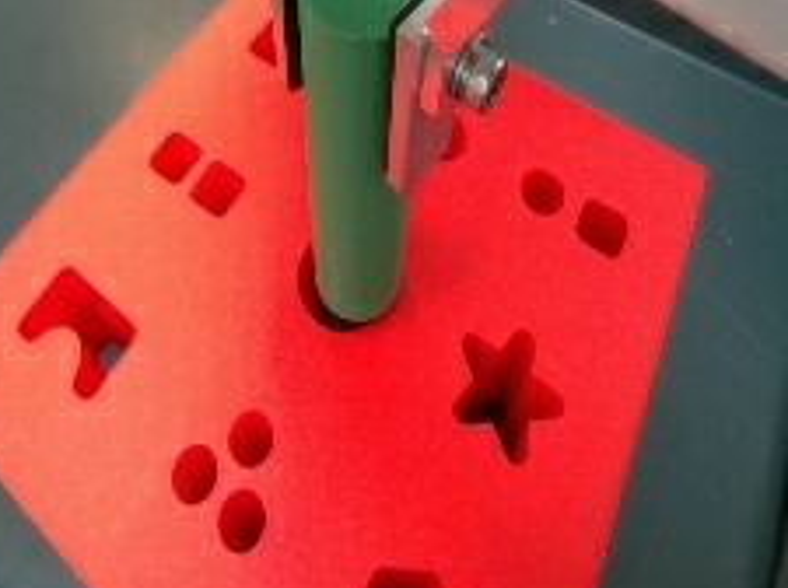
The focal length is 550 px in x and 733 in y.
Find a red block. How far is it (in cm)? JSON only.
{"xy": [236, 477], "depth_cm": 17.8}
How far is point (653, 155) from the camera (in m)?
0.232
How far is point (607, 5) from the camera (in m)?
0.340
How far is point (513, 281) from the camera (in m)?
0.207
